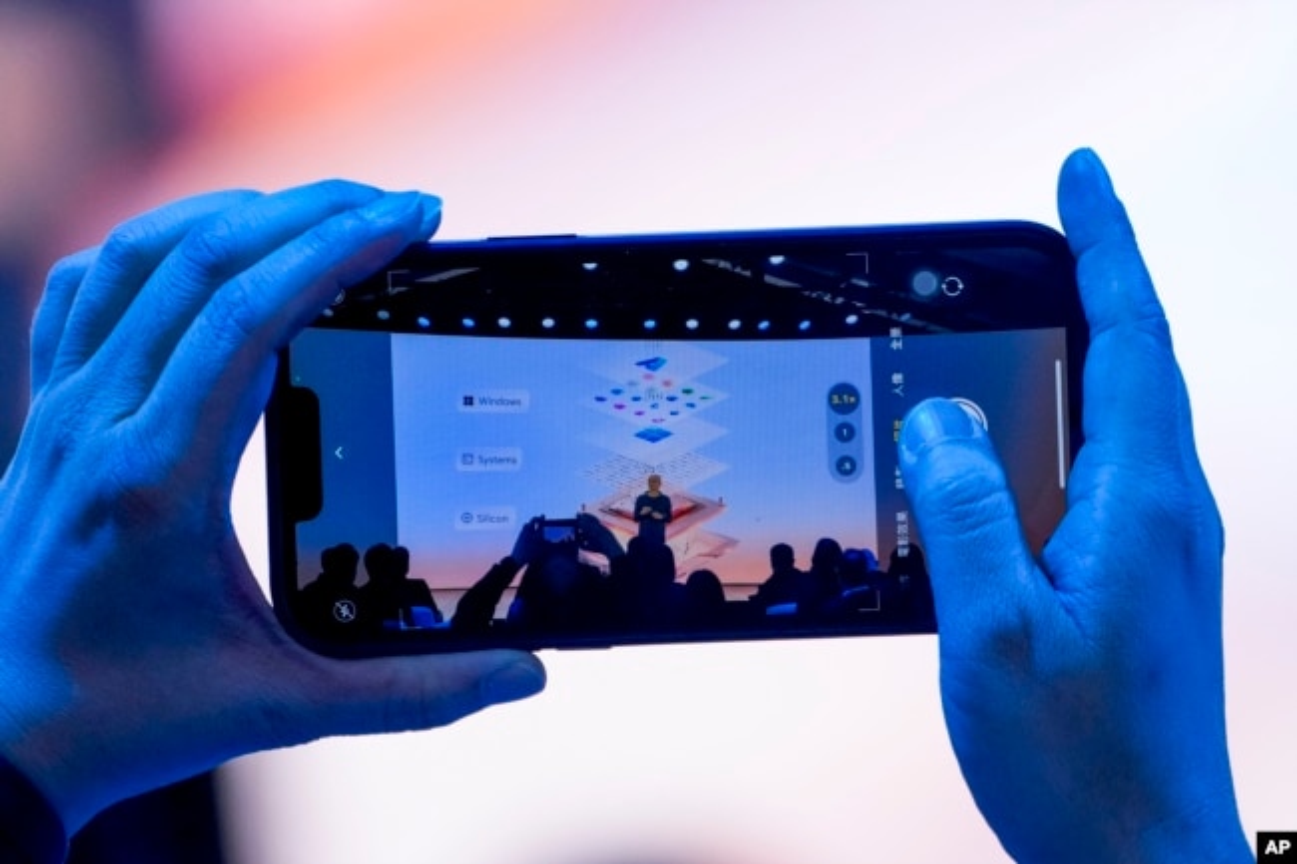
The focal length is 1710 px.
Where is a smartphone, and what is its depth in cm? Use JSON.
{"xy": [657, 432], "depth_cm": 31.3}
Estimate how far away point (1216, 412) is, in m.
0.374
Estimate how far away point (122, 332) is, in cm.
29.8
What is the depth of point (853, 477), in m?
0.315
